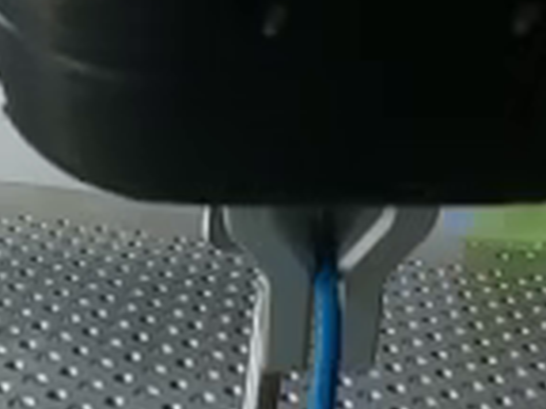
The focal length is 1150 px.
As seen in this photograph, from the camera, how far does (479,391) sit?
43.5cm

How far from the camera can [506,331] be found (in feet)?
1.653

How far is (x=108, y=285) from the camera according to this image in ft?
1.644

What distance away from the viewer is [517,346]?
485 mm

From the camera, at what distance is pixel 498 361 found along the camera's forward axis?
466mm

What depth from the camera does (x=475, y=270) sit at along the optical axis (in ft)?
1.920

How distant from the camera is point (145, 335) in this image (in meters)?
0.452
